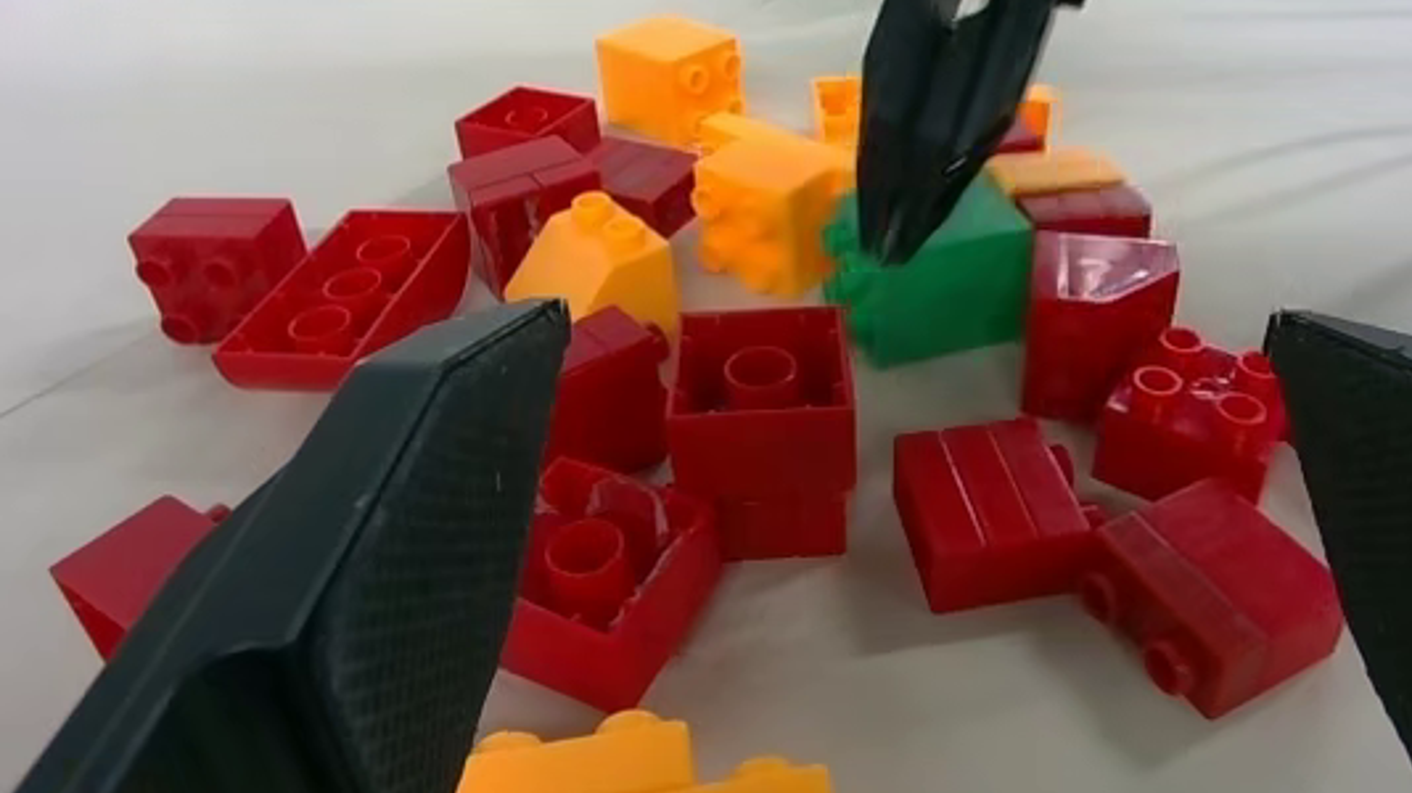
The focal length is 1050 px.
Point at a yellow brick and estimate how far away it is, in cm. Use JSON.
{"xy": [667, 67], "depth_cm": 33.2}
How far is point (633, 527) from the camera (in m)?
0.17
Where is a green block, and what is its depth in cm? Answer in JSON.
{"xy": [961, 297], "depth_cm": 23.6}
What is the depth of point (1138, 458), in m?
0.20
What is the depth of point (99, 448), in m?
0.22
